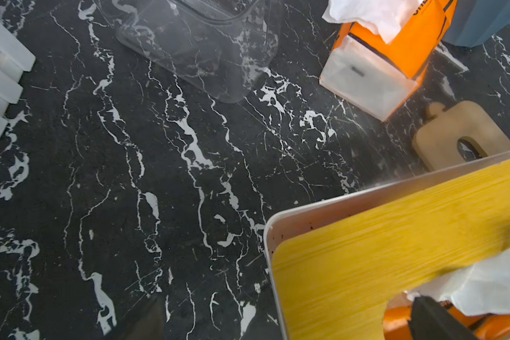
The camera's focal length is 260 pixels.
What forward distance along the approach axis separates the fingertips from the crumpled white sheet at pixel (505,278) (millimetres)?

37 millimetres

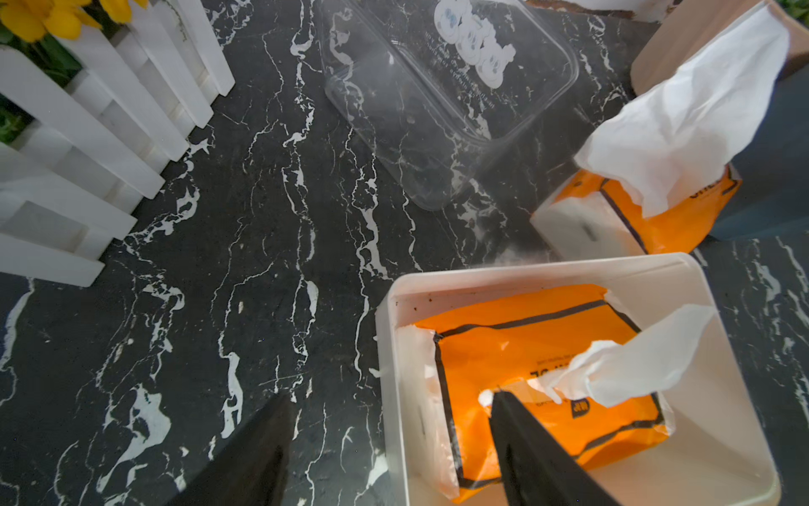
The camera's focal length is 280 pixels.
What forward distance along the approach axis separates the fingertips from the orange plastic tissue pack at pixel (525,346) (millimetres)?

62 millimetres

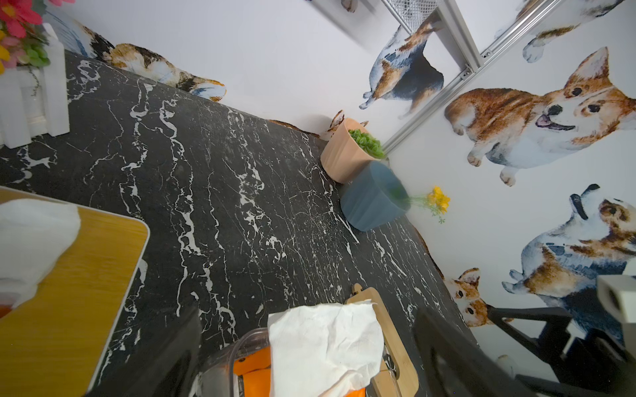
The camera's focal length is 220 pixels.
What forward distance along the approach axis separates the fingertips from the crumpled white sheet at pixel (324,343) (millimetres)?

66 millimetres

